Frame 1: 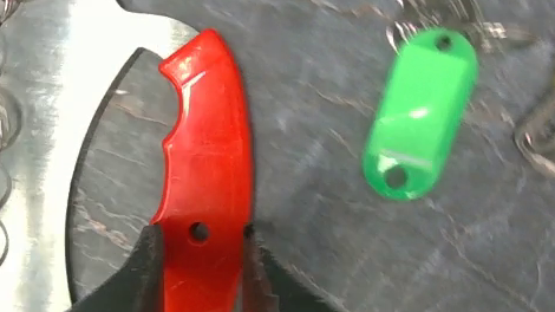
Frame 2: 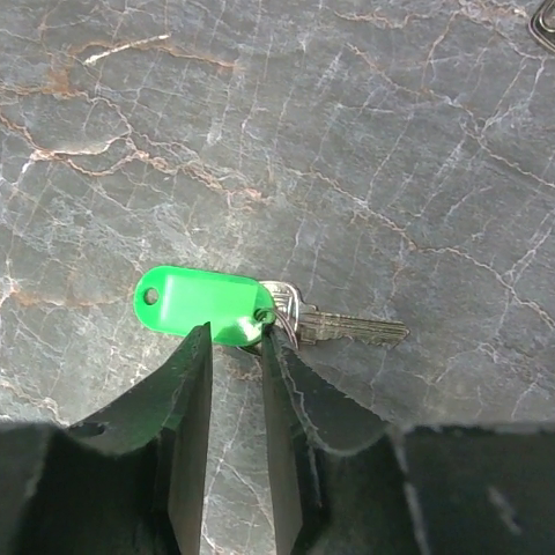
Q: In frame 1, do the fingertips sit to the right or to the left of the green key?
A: left
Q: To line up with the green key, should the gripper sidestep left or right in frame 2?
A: left
